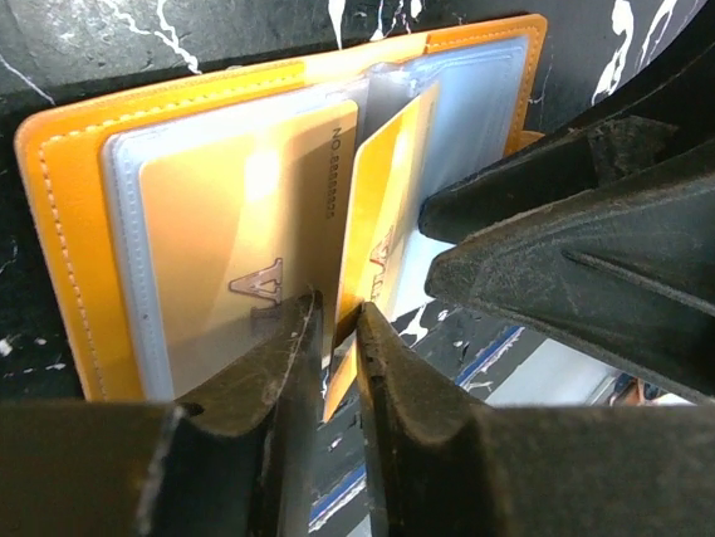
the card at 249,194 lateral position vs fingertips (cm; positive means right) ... -1.8
